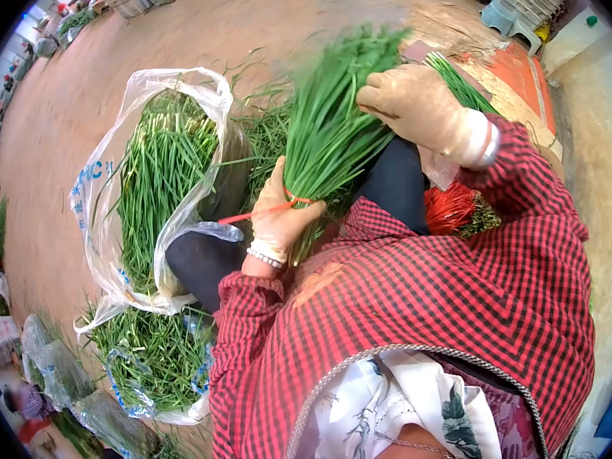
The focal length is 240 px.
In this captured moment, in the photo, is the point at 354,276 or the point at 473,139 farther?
the point at 354,276

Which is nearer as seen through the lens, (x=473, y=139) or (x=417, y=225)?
(x=473, y=139)

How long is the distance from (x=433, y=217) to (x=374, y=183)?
42.7cm

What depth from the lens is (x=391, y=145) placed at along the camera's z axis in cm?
36.6

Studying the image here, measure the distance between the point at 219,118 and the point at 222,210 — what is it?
0.256m

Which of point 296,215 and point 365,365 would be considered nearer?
point 365,365

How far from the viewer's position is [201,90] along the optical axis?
1.277ft

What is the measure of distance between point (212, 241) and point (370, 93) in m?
0.385

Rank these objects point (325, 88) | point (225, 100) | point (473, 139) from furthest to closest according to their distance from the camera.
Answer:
point (225, 100)
point (325, 88)
point (473, 139)

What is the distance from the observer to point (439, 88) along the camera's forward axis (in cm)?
17.4

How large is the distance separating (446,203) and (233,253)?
2.319 ft

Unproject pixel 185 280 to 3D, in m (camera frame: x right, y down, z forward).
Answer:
(-0.241, 0.100, 0.417)

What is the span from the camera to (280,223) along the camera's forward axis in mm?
343

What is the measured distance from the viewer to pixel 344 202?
0.707 metres

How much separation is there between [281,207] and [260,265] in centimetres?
9.2

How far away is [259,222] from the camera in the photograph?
0.361 m

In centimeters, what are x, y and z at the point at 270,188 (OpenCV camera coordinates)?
(-5.6, -6.4, 36.0)

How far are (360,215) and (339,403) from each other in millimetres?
335

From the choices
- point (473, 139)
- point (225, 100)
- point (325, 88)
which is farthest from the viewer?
point (225, 100)

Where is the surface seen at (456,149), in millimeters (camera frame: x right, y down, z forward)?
(149, -81, 188)

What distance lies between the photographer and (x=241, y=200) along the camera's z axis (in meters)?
0.702

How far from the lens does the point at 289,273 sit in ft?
1.386

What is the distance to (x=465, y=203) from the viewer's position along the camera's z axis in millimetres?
715
